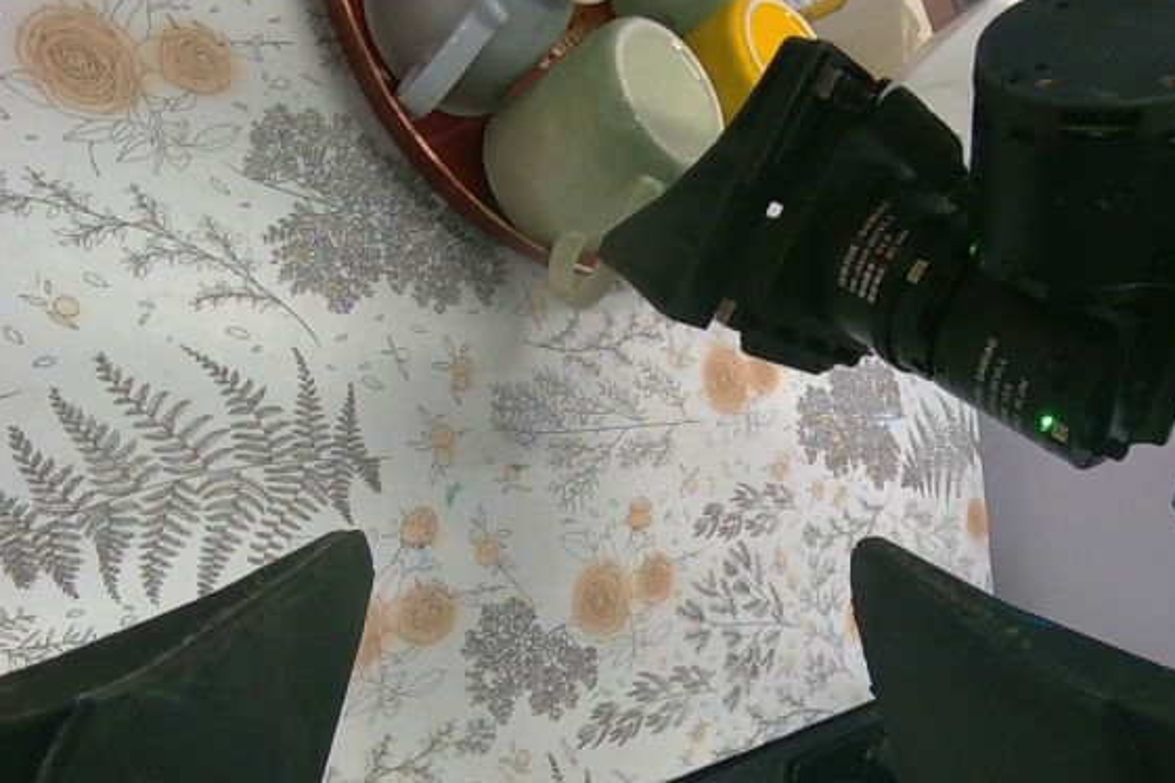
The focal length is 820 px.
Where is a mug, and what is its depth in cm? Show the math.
Position in the image: (612, 124)
Edges: (517, 228), (707, 76)
Apparent span = sqrt((707 - 517)**2 + (228 - 76)**2) = 243 px
Actual span ~ 11.4 cm
Depth = focal length * actual span / apparent span = 820 * 11.4 / 243 = 38.5 cm
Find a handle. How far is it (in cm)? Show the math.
Position in the image: (426, 82)
Edges: (405, 105), (502, 6)
Apparent span = sqrt((502 - 405)**2 + (105 - 6)**2) = 139 px
Actual span ~ 5.8 cm
Depth = focal length * actual span / apparent span = 820 * 5.8 / 139 = 34.2 cm
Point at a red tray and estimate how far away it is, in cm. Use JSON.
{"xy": [445, 145], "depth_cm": 39.5}
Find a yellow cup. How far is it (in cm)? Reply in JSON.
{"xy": [742, 38], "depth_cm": 42.2}
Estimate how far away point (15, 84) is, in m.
0.284
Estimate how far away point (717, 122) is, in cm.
38.9
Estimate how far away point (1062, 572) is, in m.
0.769
